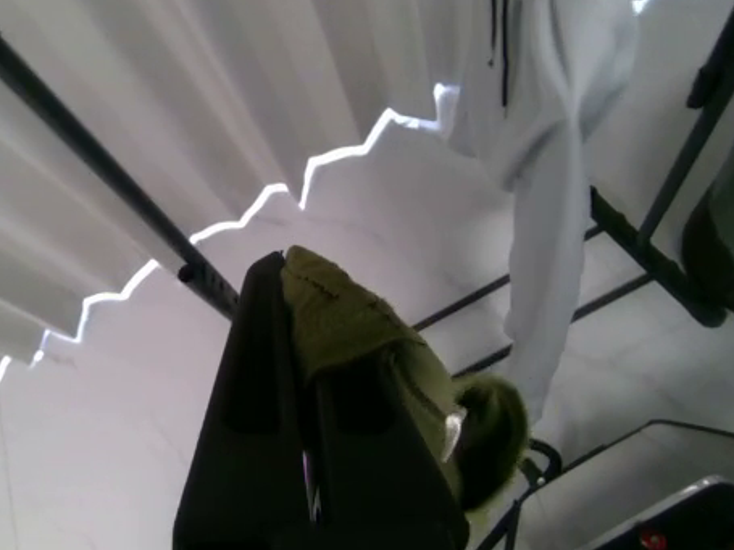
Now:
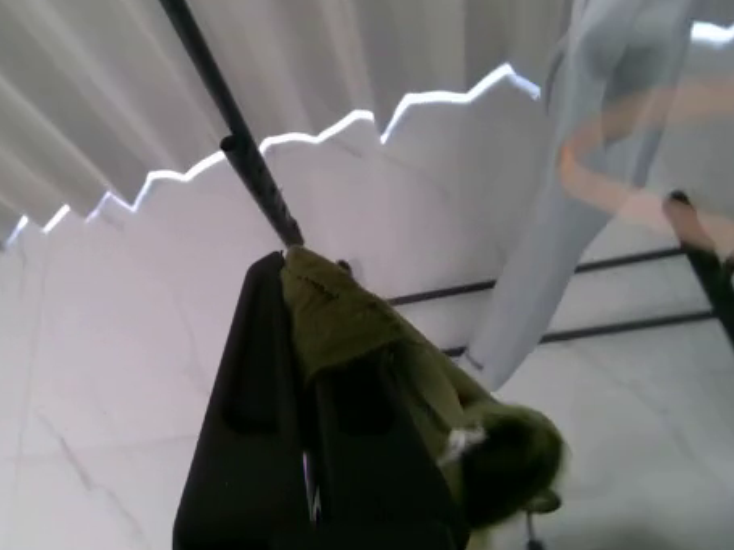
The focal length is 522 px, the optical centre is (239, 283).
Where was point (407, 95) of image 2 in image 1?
[311, 160]
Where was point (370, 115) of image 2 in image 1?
[282, 186]
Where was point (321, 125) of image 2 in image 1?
[240, 208]
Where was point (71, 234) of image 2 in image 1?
[18, 384]
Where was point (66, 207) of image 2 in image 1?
[7, 358]
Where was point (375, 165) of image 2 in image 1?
[302, 229]
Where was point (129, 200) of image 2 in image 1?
[71, 333]
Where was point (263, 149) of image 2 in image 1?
[193, 246]
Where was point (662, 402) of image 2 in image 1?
[643, 372]
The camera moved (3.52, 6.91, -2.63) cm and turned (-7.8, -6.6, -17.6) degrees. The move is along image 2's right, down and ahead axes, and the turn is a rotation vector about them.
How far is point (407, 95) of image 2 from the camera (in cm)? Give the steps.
Match in image 1: (311, 160)
Lens distortion: small
Corrected for the turn = (311, 160) rotated by (7.8, 6.6, 17.6) degrees = (425, 118)
Parallax in y = 118 − 95 = 23 px
Pixels from centre = 118 − 283 = -165 px
Depth = (focal length × move down − pixels from centre × move ahead) ÷ parallax = (522 × 6.91 − (-165) × (-2.63)) ÷ 23 = (3607.02 − 433.95) ÷ 23 = 3173.07 ÷ 23 = 138.0 cm
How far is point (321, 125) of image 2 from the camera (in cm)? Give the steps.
Match in image 1: (240, 208)
Lens distortion: small
Corrected for the turn = (240, 208) rotated by (7.8, 6.6, 17.6) degrees = (335, 147)
Parallax in y = 147 − 125 = 22 px
Pixels from centre = 147 − 283 = -136 px
Depth = (focal length × move down − pixels from centre × move ahead) ÷ parallax = (522 × 6.91 − (-136) × (-2.63)) ÷ 22 = (3607.02 − 357.68) ÷ 22 = 3249.34 ÷ 22 = 147.7 cm
